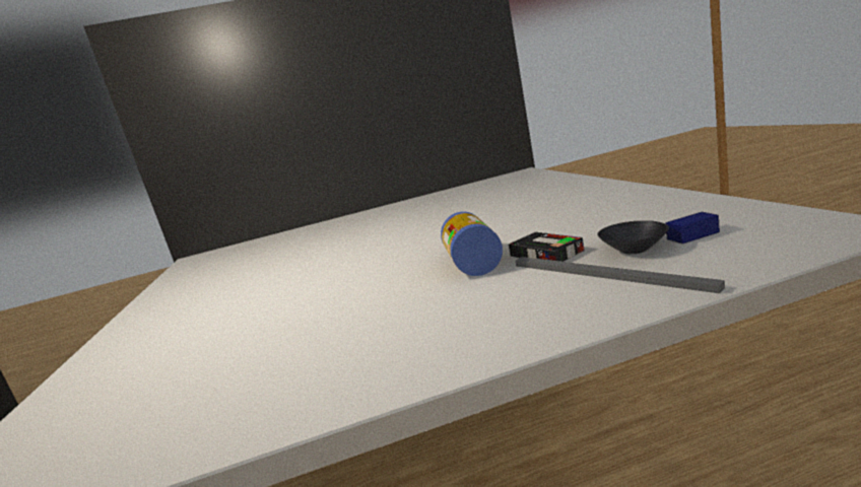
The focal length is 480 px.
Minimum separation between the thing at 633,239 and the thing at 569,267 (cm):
4.2 centimetres
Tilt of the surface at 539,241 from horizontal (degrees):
0 degrees
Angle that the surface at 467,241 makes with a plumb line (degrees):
0 degrees
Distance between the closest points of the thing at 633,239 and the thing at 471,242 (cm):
12.4 centimetres
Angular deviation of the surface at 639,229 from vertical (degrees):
44 degrees
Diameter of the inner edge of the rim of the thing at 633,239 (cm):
8.1 centimetres
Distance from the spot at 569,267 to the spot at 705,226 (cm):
18.5 centimetres
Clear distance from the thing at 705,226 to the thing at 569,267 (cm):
11.1 centimetres
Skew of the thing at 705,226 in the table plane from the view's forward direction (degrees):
79 degrees
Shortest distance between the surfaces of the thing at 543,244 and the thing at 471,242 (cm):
2.1 centimetres
